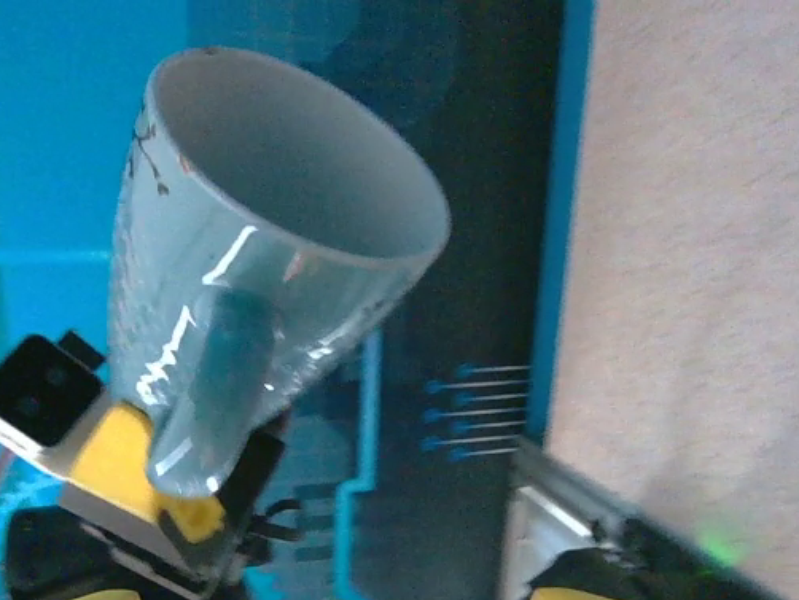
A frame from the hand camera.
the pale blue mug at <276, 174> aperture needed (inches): 2.8
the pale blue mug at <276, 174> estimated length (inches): 4.1
